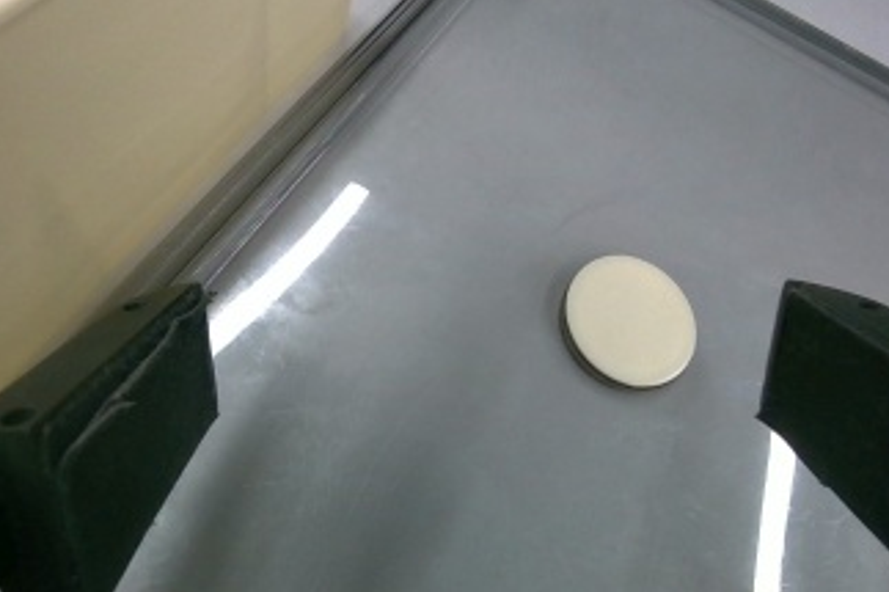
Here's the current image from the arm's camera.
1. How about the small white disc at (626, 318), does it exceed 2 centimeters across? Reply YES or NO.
YES
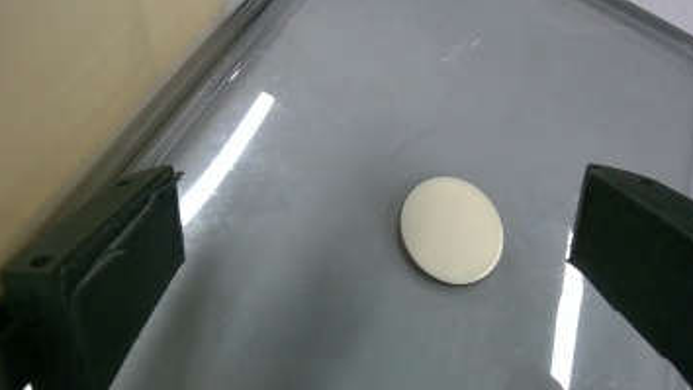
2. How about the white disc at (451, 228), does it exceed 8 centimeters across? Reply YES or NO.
NO
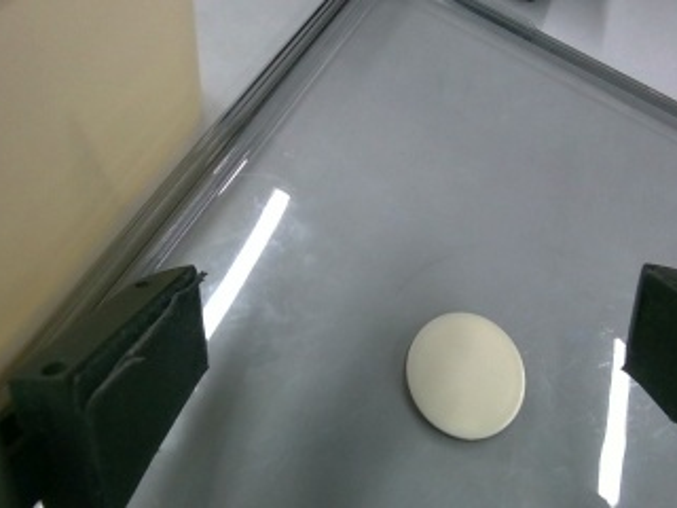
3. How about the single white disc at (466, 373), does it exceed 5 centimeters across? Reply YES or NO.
NO
